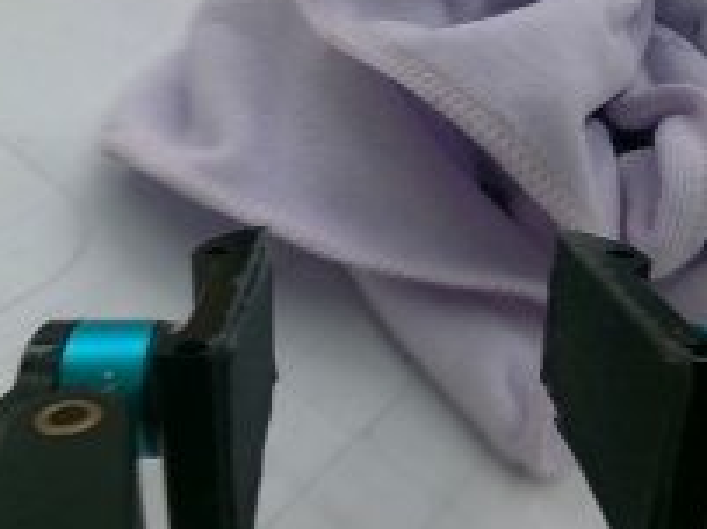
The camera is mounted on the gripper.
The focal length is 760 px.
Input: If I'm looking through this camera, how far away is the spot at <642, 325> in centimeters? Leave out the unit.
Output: 7.7
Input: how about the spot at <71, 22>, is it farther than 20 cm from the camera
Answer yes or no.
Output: yes
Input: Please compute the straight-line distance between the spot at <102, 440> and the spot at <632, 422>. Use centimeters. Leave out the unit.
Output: 5.2
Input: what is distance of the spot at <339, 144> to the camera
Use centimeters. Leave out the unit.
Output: 18.7
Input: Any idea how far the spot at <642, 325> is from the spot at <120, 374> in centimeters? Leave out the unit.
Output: 5.4
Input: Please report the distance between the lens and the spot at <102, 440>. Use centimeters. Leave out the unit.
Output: 6.4
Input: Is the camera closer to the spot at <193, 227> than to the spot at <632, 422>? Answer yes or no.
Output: no
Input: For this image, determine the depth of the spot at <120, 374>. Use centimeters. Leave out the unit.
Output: 7.8
